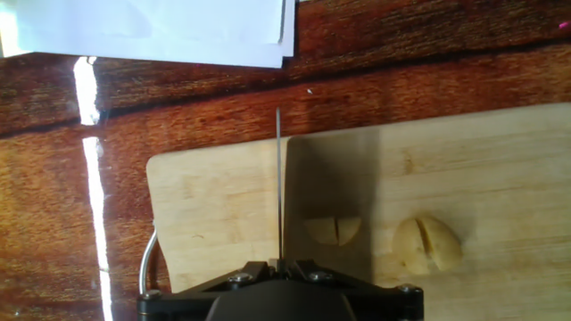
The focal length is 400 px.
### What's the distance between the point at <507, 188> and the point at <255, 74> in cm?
Around 20.9 cm.

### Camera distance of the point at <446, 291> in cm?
Maybe 31.1 cm.

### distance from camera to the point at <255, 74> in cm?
The depth is 32.3 cm.

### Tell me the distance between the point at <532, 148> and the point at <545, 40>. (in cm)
Somewhere around 8.3 cm.

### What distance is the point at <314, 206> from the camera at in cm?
31.3 cm from the camera.

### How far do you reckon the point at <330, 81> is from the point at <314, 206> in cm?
roughly 9.9 cm

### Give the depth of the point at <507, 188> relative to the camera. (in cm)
Roughly 29.9 cm from the viewpoint.

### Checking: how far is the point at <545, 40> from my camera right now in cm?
Somewhere near 30.2 cm.

